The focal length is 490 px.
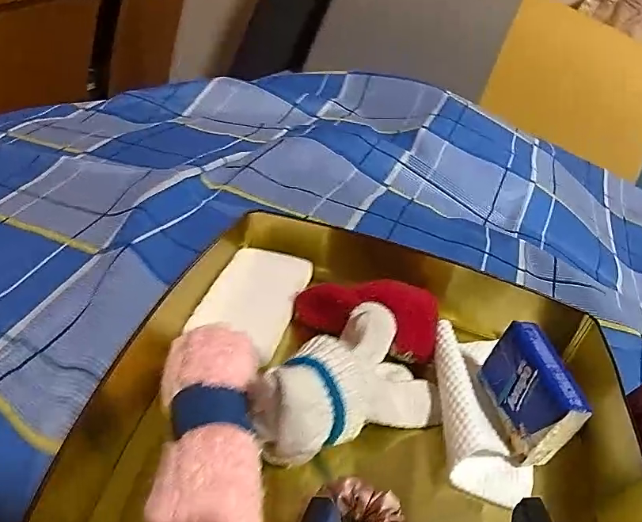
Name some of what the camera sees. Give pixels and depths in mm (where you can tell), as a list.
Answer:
- blue checked cloth [1, 238]
- small blue box [535, 393]: 245 mm
- dark blue band [210, 413]
- white knit glove [341, 397]: 224 mm
- shallow gold tray [610, 428]: 253 mm
- fluffy pink roll [207, 452]: 193 mm

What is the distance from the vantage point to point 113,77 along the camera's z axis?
3.650ft

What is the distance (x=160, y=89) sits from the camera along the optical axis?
0.727 metres

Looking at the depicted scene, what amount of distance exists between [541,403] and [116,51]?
1227mm

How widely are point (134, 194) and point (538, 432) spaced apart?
38.9 cm

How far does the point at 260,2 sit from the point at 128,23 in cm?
33.1

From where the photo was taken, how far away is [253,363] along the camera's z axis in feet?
0.827

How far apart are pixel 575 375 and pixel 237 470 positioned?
0.264 meters

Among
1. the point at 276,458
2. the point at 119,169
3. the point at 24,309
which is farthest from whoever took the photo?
the point at 119,169

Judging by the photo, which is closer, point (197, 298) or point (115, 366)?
point (115, 366)

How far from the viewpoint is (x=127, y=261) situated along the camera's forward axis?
34.5 cm

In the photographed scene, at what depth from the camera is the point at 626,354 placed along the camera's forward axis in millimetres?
379

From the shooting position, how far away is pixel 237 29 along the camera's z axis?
1.314m

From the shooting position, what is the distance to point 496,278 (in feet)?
1.126

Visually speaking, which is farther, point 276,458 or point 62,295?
point 62,295

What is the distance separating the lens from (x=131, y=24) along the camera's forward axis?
3.564 ft

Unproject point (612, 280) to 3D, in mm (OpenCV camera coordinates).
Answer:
(399, 10, 591)

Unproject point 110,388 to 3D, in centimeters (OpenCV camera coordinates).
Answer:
(-10.0, 5.3, 20.8)
